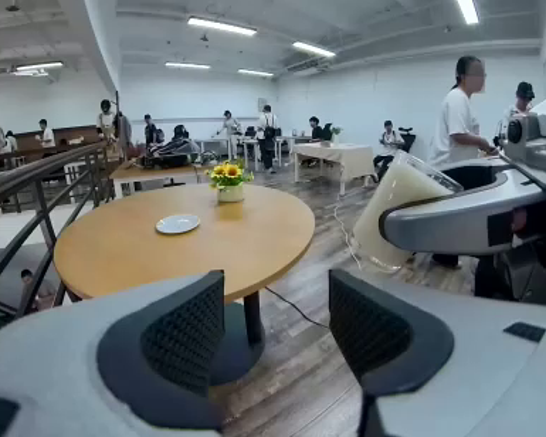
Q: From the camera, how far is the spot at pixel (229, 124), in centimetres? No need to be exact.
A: Roughly 597 centimetres.
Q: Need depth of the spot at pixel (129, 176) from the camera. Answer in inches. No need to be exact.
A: Estimated at 62 inches.
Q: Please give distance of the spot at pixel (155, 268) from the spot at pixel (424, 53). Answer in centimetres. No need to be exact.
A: Straight line: 583 centimetres.
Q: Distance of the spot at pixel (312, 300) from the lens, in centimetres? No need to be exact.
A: 144 centimetres or so.
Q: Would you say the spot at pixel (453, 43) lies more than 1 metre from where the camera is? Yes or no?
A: yes
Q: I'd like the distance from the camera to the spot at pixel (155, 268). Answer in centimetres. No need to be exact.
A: The depth is 52 centimetres.
